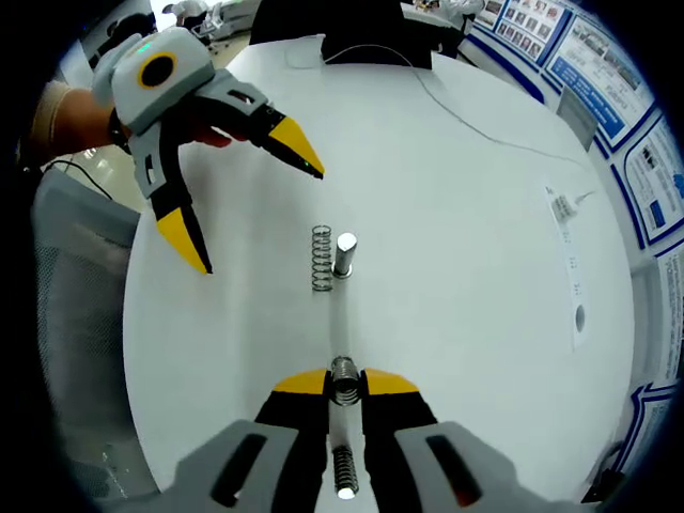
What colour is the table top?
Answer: The table top is white.
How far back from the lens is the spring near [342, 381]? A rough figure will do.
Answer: 11 cm
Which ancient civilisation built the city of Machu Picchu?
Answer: Machu Picchu was built by the Inca.
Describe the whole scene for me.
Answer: A gripper with dark jaws and yellow tips reaches over a white table, holding a coiled metal spring. A loose spring and a shiny metal rod are on the table, and a person's hand holds a second, similar gripper at the upper left. Posters with blue borders hang on the wall to the right.
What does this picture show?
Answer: It shows two grippers with yellow tips over a white table with metal springs and a metal rod.
